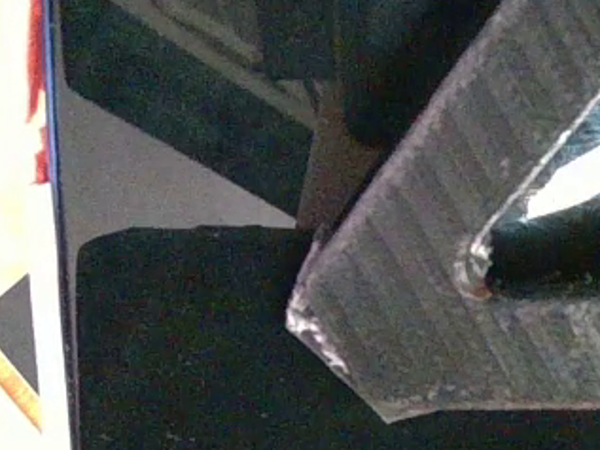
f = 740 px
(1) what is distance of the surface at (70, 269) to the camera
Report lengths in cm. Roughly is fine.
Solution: 7 centimeters
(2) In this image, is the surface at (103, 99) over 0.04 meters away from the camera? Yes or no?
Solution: yes
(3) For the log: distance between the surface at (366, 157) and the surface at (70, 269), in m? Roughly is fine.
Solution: 0.03 meters
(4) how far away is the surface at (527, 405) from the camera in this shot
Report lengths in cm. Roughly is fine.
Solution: 6 centimeters
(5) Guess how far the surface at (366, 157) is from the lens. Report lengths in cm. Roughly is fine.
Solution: 7 centimeters
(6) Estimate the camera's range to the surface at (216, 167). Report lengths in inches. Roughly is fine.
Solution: 3 inches
